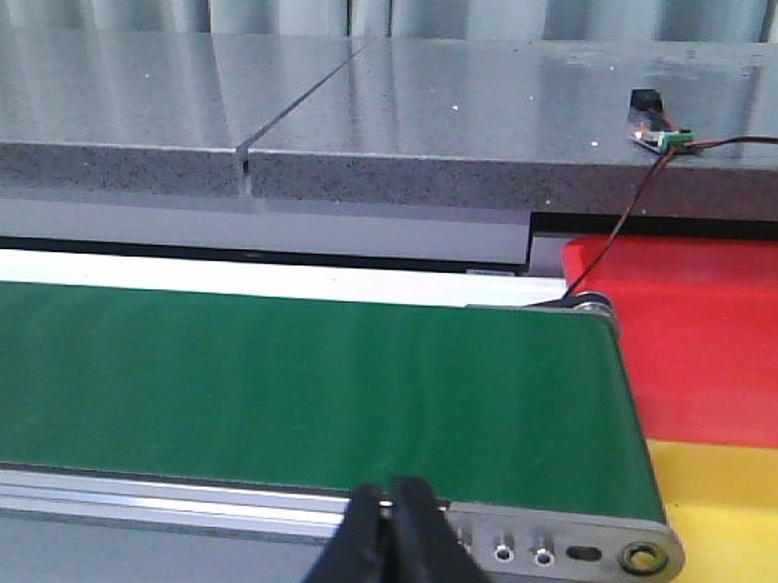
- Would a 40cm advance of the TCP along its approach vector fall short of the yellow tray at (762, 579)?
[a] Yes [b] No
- b
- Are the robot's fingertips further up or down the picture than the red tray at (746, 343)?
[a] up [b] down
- b
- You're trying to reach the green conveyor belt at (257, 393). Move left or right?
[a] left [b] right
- a
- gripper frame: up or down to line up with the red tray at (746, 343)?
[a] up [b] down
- b
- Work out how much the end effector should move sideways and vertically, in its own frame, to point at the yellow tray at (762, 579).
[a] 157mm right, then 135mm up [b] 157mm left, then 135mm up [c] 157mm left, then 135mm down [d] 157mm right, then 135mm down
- d
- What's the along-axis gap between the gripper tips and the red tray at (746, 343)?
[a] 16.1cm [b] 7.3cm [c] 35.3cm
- c
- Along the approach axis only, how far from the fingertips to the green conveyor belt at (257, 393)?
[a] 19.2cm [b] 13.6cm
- a
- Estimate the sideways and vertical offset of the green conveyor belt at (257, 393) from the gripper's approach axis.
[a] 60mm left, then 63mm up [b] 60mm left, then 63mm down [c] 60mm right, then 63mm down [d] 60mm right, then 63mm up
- b
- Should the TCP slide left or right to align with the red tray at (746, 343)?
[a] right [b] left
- a
